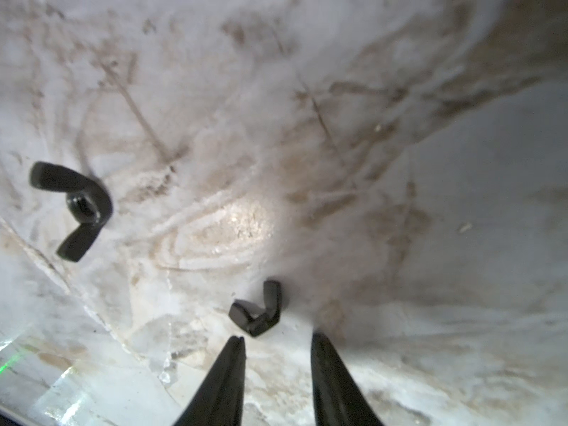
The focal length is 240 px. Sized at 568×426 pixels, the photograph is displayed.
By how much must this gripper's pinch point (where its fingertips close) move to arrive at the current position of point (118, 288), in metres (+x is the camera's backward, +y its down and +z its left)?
(-0.011, -0.018, 0.074)

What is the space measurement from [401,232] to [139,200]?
8.9 centimetres

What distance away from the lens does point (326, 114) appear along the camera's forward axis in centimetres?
6.3

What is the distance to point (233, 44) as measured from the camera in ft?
0.203

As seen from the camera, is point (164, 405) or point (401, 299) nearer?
point (401, 299)

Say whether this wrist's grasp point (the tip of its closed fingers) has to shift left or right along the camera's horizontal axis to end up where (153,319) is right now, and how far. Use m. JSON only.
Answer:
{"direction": "left", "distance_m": 0.059}

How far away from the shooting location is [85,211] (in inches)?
3.44

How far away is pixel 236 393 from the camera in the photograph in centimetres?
8.1

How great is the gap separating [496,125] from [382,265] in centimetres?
4.4

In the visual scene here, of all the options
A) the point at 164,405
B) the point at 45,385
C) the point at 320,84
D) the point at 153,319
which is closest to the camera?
the point at 320,84

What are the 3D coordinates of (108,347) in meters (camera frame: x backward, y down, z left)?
(-0.126, 0.067, 0.094)

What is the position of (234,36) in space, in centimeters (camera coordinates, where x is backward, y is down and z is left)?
(-6.1, -4.3, 1.3)

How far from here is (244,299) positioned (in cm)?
9.3

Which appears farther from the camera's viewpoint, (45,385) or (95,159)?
(45,385)

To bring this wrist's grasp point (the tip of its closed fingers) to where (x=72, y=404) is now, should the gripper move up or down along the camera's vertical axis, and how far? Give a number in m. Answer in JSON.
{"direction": "down", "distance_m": 0.074}

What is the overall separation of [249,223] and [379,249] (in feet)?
0.139

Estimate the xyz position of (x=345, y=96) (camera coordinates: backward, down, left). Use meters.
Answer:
(-0.061, -0.028, -0.016)

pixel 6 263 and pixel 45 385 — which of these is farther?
pixel 45 385

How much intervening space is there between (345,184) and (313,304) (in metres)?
0.043

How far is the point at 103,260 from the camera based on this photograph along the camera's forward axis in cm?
10.2

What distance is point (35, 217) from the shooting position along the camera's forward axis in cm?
10.1

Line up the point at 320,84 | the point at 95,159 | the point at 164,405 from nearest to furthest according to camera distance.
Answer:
the point at 320,84, the point at 95,159, the point at 164,405

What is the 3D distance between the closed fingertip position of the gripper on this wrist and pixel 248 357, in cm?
1.9

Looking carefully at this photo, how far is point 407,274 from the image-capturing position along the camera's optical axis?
0.247 feet

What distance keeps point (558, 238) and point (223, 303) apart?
0.105 m

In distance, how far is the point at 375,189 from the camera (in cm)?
6.8

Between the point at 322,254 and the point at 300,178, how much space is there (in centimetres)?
2.5
